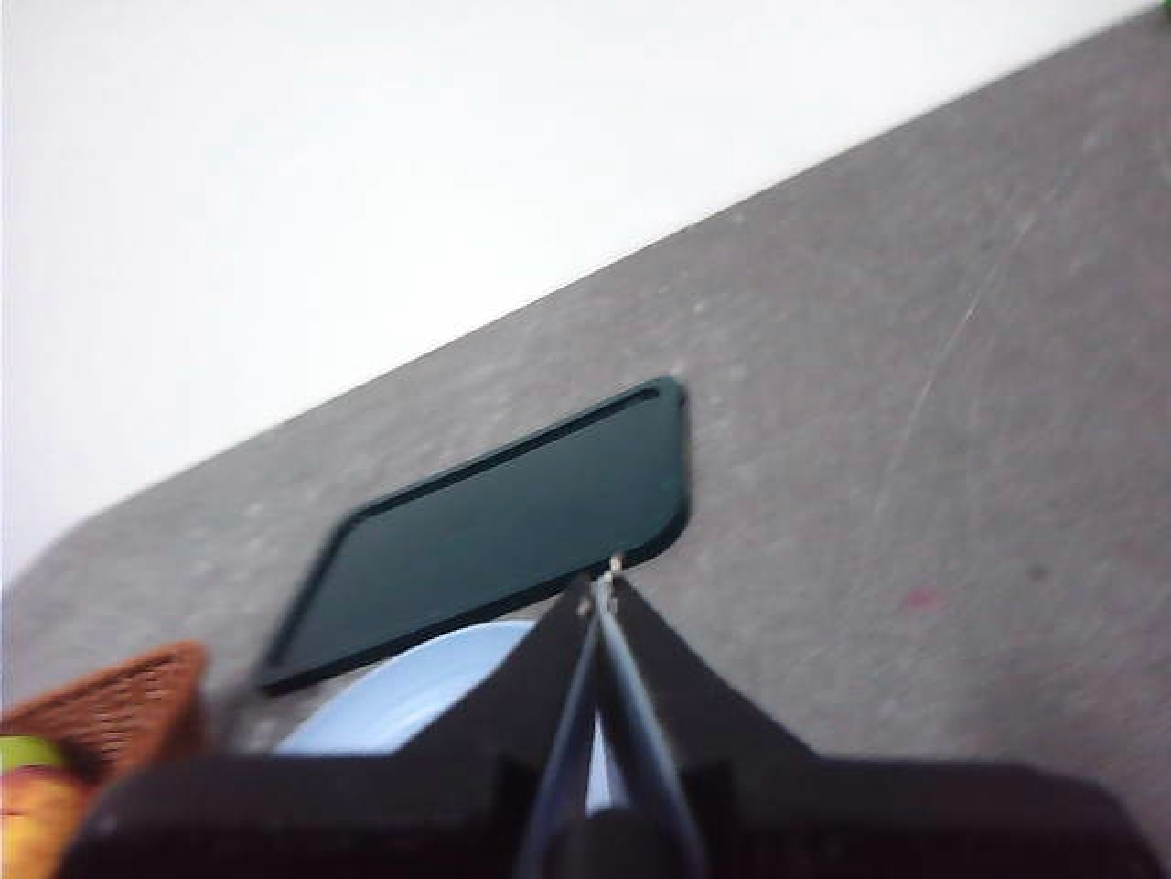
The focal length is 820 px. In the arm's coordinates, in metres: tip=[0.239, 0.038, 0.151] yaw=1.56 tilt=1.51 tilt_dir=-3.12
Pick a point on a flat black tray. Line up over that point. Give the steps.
Flat black tray: at (494, 530)
Where the gripper would land: below the picture
Error right in the picture ≈ -0.127 m
Error up in the picture ≈ 0.301 m
Picture right, in the arm's axes = (cos(yaw), sin(yaw)) = (cos(1.56), sin(1.56)) = (0.011, 1.000)
Picture up, in the arm's axes = (-sin(yaw), cos(yaw)) = (-1.000, 0.011)
Move = error right × picture right + error up × picture up = -0.127 × (0.011, 1.000) + 0.301 × (-1.000, 0.011) = (-0.302, -0.124) m
New position = tip + move = (0.239, 0.038) + (-0.302, -0.124) = (-0.063, -0.086) m
Distance to move = √((-0.302)² + (-0.124)²) = 0.326 m
Lined up before moving (within 0.02 m)? 0.326 ≥ 0.02, so no
